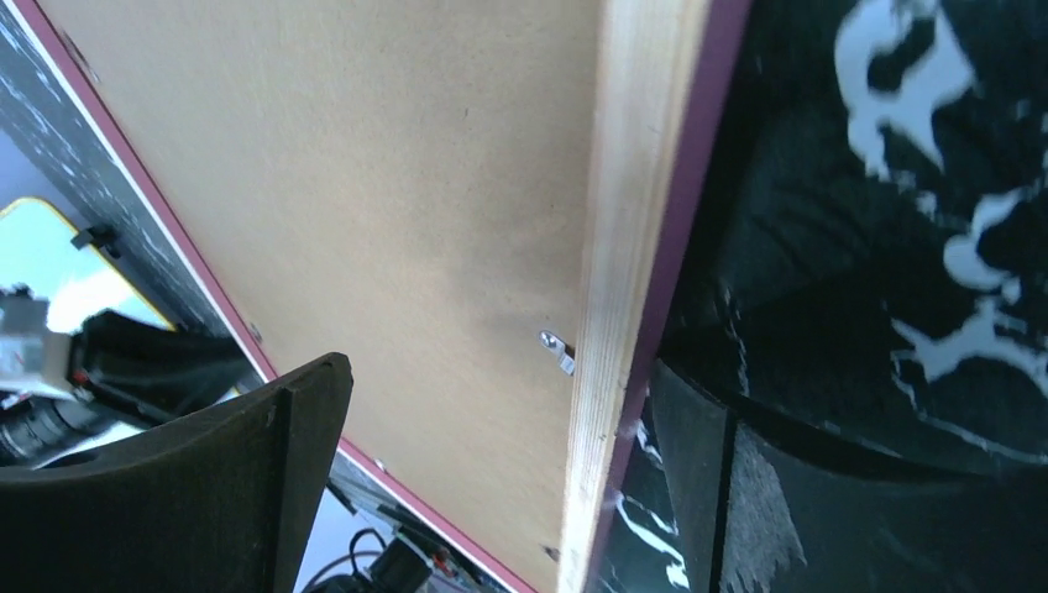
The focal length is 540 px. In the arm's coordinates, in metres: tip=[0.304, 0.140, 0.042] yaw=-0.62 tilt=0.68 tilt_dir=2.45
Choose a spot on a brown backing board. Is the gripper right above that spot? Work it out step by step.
Brown backing board: pixel (359, 132)
Spot straight below the gripper: (551, 310)
Error right in the picture ≈ -0.075 m
Error up in the picture ≈ 0.034 m
Picture right, in the arm's axes = (cos(yaw), sin(yaw)) = (cos(-0.62), sin(-0.62)) = (0.814, -0.581)
Picture up, in the arm's axes = (-sin(yaw), cos(yaw)) = (0.581, 0.814)
Move = error right × picture right + error up × picture up = -0.075 × (0.814, -0.581) + 0.034 × (0.581, 0.814) = (-0.041, 0.071) m
New position = tip + move = (0.304, 0.140) + (-0.041, 0.071) = (0.263, 0.211) m
Distance to move = √((-0.041)² + 0.071²) = 0.082 m
Lined up (within 0.02 m)? 0.082 ≥ 0.02, so no
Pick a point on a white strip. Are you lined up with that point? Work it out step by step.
White strip: pixel (93, 122)
Spot straight below the gripper: (551, 310)
Error right in the picture ≈ -0.333 m
Error up in the picture ≈ -0.043 m (measured parallel to the ground, though from here the point appears above the landing spot)
Picture right, in the arm's axes = (cos(yaw), sin(yaw)) = (cos(-0.62), sin(-0.62)) = (0.814, -0.581)
Picture up, in the arm's axes = (-sin(yaw), cos(yaw)) = (0.581, 0.814)
Move = error right × picture right + error up × picture up = -0.333 × (0.814, -0.581) + (-0.043) × (0.581, 0.814) = (-0.296, 0.158) m
New position = tip + move = (0.304, 0.140) + (-0.296, 0.158) = (0.008, 0.298) m
Distance to move = √((-0.296)² + 0.158²) = 0.336 m
Lined up (within 0.02 m)? 0.336 ≥ 0.02, so no
